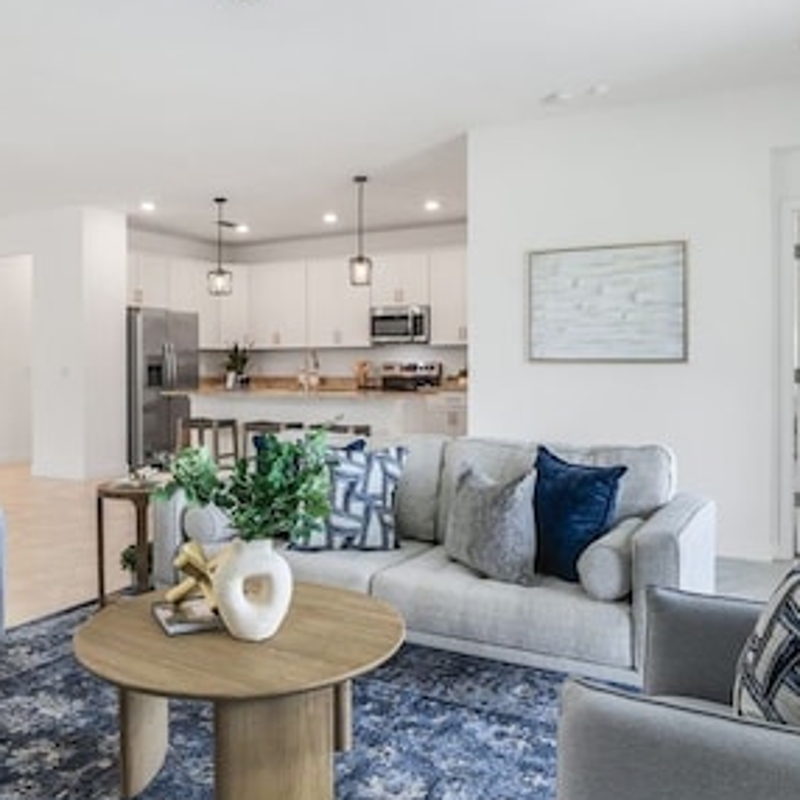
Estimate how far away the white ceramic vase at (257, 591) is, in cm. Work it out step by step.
Opposite edges: (253, 540), (253, 643)
True size ≈ 27.2 cm
Size in pixels = 643 - 540 = 103 px
Focal length ≈ 800 px
Depth = focal length * true size / size in pixels = 800 * 27.2 / 103 = 211.3 cm
